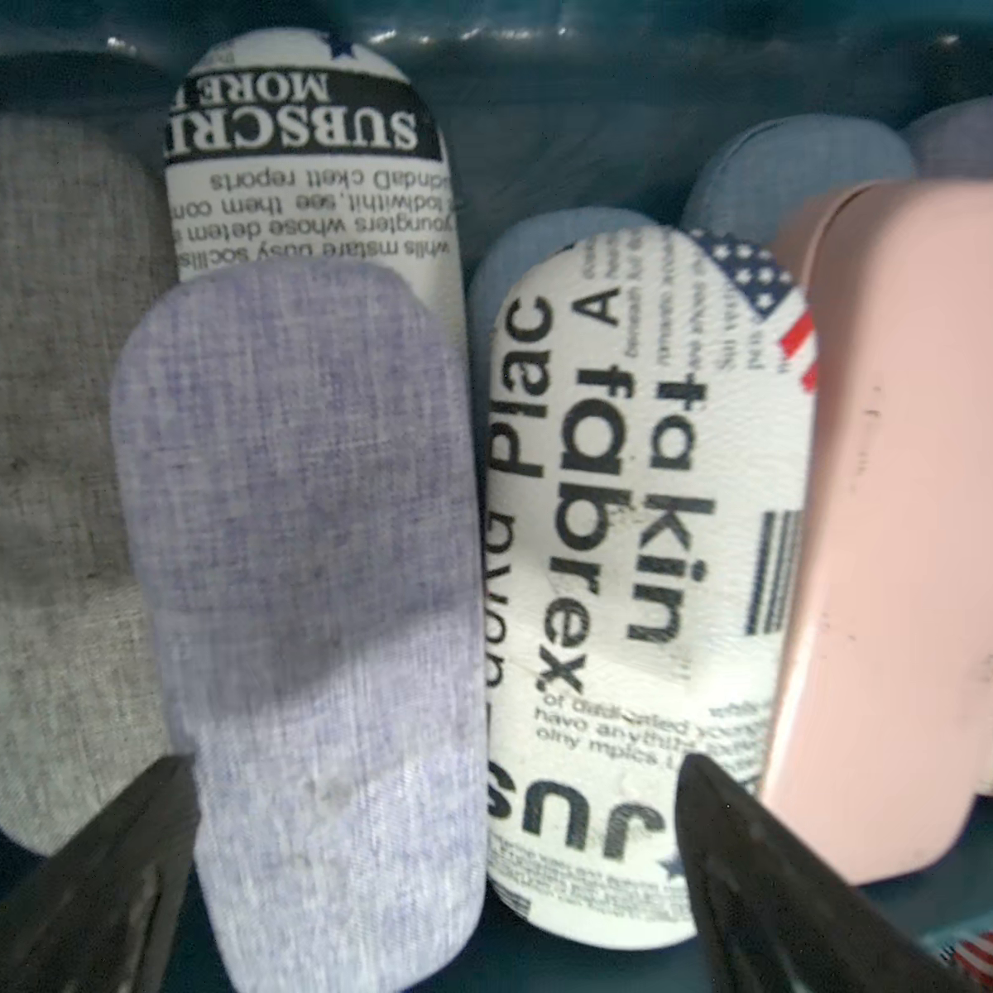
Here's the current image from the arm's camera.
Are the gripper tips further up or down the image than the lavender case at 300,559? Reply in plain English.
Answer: In the image, the gripper tips appear further down.
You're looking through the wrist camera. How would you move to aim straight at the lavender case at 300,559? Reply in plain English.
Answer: Adjust 2 centimeters to the left and 4 centimeters up.
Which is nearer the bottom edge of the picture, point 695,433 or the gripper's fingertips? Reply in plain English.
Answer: The gripper's fingertips are nearer the bottom of the picture than point 695,433.
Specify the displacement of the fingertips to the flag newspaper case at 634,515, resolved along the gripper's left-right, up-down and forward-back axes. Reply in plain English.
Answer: Travel 4 centimeters to the right, 4 centimeters up and 2 centimeters forward.
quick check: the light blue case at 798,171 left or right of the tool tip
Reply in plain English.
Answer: Right, no doubt.
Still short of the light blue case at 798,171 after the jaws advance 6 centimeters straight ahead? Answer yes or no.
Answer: Yes
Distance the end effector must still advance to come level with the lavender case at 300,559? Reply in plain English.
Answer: Looks like 1 centimeter.
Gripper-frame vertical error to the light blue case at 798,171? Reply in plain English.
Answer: The up/down offset of the light blue case at 798,171 from the tool axis, in the gripper frame, is 9 centimeters up.
